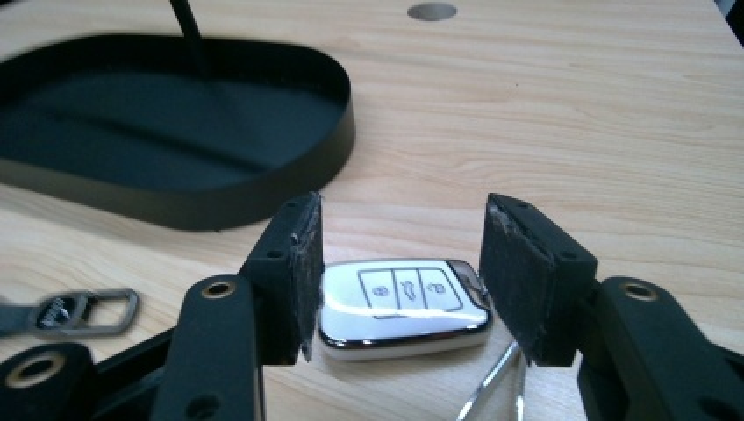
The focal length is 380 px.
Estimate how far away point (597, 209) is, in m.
0.192
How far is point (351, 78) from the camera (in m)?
0.302
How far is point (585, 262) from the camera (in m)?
0.071
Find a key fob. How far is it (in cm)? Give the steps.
Position in the image: (406, 307)
Edge pixels: (404, 260), (404, 355)
Span in pixels = 355 - 260 = 95 px
True span ~ 3.7 cm
Depth = focal length * true span / span in pixels = 380 * 3.7 / 95 = 14.8 cm
